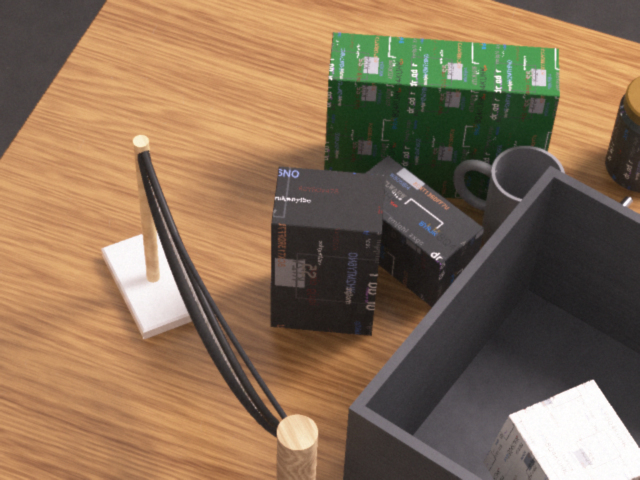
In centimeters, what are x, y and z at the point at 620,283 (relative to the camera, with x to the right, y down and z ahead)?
(26.3, 3.8, 142.9)

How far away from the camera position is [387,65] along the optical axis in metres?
1.476

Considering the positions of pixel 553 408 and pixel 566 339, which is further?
pixel 566 339

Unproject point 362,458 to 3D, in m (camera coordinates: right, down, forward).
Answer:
(0.034, 0.172, 1.287)

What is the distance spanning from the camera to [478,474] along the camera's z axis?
55.18 inches

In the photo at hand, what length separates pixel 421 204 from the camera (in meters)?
1.491

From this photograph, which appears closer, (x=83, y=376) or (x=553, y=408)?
(x=553, y=408)

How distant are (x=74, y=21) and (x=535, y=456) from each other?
5.020 ft

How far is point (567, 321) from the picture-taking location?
59.06 inches

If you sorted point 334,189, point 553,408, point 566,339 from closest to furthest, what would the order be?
1. point 553,408
2. point 334,189
3. point 566,339

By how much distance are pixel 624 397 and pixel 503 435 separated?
7.54 inches

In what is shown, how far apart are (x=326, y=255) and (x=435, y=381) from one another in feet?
0.467

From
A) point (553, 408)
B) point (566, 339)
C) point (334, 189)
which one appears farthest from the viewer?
point (566, 339)

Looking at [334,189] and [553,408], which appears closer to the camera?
[553,408]

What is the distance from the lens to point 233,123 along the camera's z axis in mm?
1637

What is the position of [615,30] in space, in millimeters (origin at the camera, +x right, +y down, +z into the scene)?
(475, -337, 2620)

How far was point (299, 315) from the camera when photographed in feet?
4.826

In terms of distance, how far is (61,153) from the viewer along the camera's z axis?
1.608 m

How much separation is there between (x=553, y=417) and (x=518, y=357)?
0.184 metres

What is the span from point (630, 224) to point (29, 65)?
1.396 m

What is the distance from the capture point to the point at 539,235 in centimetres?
144.9

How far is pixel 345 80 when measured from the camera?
1464mm

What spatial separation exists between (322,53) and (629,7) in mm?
1092
